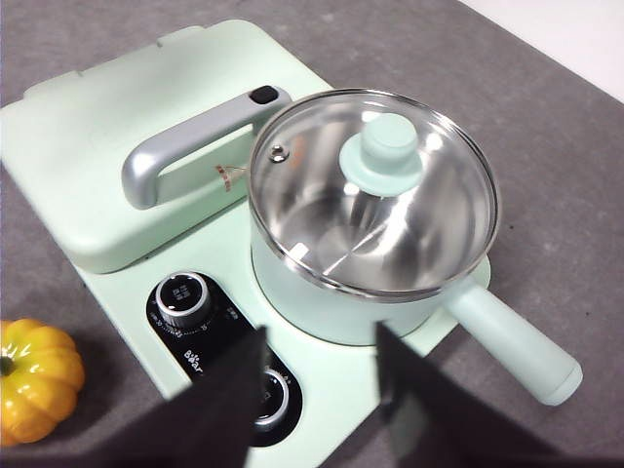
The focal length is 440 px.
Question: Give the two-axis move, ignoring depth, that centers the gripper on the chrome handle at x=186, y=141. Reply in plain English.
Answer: About 9.0 cm to the left and 2.2 cm up.

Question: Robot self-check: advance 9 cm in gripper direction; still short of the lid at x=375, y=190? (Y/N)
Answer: Y.

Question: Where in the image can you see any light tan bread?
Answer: I can't find the light tan bread in this picture.

